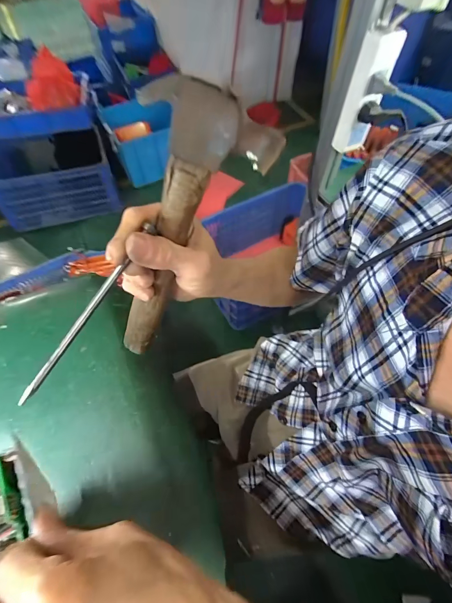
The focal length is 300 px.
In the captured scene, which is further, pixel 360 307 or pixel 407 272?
pixel 360 307

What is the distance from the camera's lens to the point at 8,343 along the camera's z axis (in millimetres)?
501

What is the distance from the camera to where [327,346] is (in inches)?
14.08

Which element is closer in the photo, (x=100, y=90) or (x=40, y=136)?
(x=40, y=136)

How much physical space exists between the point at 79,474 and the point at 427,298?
1.437 feet

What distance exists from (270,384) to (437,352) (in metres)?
0.404

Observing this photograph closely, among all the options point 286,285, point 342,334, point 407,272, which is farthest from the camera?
point 286,285

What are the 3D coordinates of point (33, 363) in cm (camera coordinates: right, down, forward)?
(-31.1, 9.9, 47.8)

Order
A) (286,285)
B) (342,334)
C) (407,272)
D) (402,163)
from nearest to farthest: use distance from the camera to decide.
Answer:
(407,272) < (402,163) < (342,334) < (286,285)

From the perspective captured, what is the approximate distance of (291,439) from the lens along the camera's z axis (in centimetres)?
45.4

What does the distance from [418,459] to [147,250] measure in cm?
26.6

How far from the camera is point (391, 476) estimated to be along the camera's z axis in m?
0.281

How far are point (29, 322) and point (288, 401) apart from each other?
471 millimetres

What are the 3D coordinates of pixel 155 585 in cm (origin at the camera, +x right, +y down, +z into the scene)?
(-3.5, 14.3, 15.0)

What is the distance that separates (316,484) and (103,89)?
2660mm

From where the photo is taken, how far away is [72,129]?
5.472 ft

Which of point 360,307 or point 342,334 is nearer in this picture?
point 360,307

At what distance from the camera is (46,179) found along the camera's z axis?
1509 mm

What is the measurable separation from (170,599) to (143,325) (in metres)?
0.201

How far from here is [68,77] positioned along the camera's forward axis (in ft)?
5.260

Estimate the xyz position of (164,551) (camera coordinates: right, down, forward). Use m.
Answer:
(-0.035, 0.143, 0.170)

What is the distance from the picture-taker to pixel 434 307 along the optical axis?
0.625 ft

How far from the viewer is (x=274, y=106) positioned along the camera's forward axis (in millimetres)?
1979
